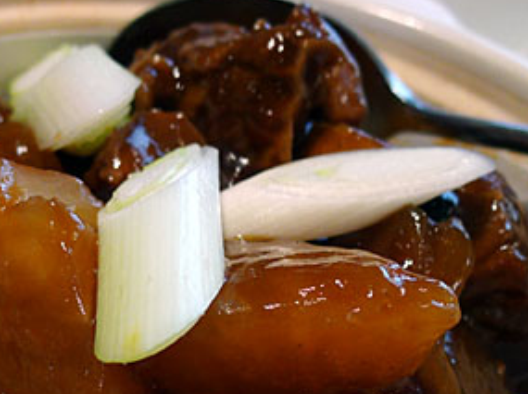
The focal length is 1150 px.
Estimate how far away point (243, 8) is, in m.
0.276
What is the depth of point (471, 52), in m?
0.272
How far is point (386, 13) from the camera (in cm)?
28.2
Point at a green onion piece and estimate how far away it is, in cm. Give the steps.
Location: (343, 191)
Edge pixels: (223, 217), (490, 160)
Size in the image = √((490 − 223)² + (217 − 160)²) = 273 px
Real size ≈ 5.0 cm
Depth = focal length × real size ÷ size in the image = 1150 × 5.0 ÷ 273 = 21.1 cm
